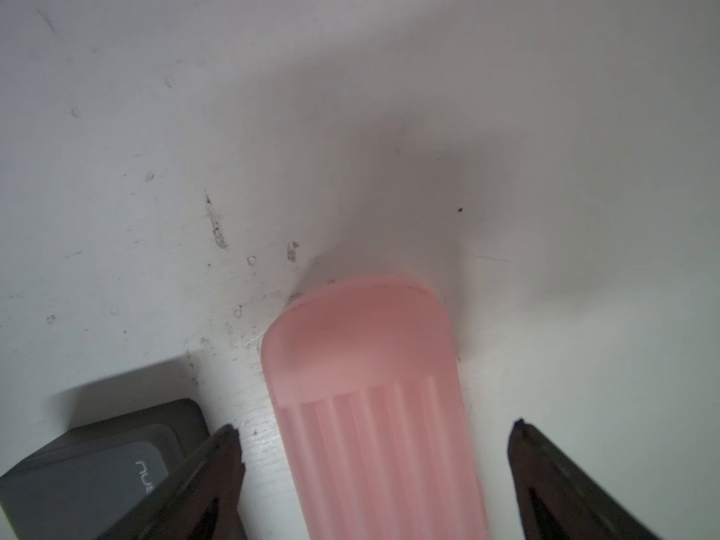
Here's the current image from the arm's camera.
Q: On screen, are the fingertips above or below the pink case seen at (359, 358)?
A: below
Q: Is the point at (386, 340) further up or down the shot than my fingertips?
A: up
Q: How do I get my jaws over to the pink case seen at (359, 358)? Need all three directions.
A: left 0.2 inches, up 0.3 inches and forward 1.1 inches
